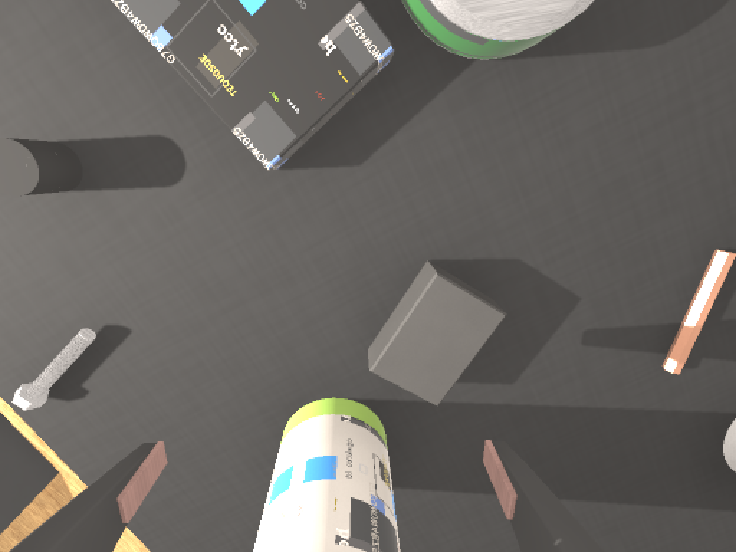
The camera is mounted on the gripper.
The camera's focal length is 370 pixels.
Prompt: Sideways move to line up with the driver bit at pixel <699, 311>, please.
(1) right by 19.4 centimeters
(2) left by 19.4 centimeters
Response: 1

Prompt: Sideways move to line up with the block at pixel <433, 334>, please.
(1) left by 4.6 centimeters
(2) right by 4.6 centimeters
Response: 2

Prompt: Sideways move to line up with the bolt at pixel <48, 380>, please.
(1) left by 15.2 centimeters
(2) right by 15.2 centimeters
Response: 1

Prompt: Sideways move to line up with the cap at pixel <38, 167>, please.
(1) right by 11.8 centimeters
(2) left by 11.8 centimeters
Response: 2

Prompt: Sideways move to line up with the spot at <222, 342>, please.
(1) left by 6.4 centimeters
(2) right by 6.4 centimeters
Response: 1

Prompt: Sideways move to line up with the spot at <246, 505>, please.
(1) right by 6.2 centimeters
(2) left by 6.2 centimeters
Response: 2

